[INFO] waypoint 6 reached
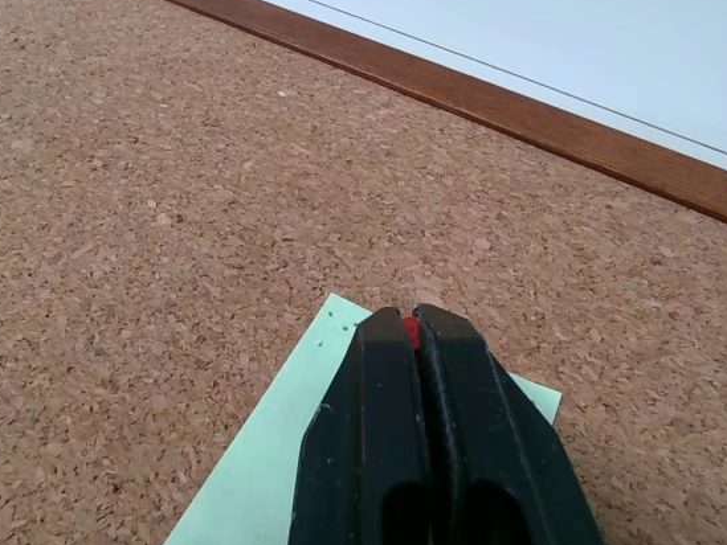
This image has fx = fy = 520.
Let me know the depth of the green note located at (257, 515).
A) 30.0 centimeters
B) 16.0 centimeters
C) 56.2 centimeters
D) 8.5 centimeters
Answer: D)
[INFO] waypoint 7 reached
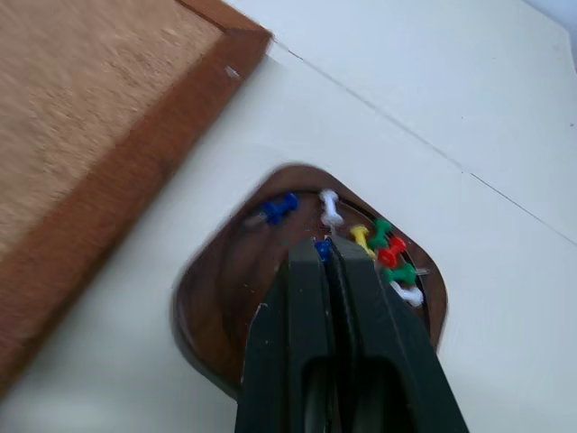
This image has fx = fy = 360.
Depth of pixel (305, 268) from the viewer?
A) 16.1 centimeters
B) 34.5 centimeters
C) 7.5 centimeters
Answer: C)
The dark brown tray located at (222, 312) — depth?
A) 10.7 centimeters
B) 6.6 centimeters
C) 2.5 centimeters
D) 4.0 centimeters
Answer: A)
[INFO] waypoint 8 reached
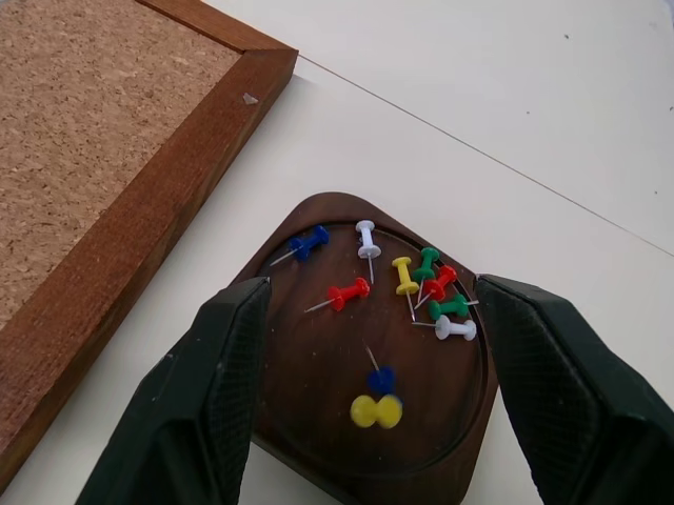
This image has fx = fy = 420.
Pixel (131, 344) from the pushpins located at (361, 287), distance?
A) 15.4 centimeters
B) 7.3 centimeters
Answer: B)
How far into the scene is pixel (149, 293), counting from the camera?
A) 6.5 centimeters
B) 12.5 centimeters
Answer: B)
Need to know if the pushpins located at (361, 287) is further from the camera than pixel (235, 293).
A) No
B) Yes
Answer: B)
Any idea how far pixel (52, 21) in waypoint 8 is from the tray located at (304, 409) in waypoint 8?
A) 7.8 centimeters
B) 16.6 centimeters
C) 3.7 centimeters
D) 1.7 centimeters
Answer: B)
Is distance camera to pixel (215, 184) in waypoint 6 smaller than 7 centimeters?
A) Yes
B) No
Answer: B)
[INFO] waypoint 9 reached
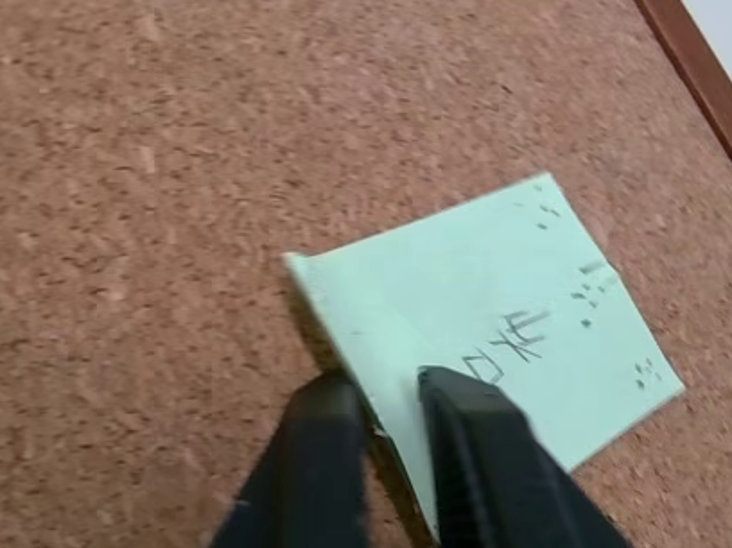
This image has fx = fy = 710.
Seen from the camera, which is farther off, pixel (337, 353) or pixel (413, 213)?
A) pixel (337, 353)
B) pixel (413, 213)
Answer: B)
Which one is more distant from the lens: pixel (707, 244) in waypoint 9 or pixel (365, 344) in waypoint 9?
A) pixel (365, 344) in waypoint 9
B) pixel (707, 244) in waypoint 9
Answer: B)
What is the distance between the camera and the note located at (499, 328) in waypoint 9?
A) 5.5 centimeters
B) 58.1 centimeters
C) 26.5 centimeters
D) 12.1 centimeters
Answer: D)
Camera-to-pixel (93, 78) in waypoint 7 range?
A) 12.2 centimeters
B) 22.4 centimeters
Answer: A)
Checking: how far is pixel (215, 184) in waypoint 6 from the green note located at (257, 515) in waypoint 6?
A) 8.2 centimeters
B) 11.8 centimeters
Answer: A)
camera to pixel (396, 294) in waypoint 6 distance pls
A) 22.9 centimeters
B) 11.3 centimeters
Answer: B)
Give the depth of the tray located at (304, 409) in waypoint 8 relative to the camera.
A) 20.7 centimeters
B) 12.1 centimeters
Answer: B)
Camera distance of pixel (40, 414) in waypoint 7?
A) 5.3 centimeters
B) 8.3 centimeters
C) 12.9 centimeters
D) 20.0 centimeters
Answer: B)
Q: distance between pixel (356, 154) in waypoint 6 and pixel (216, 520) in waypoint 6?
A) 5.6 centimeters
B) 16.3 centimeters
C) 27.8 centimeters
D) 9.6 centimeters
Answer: D)
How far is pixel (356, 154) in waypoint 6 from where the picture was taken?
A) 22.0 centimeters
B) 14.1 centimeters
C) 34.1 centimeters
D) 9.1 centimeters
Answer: B)
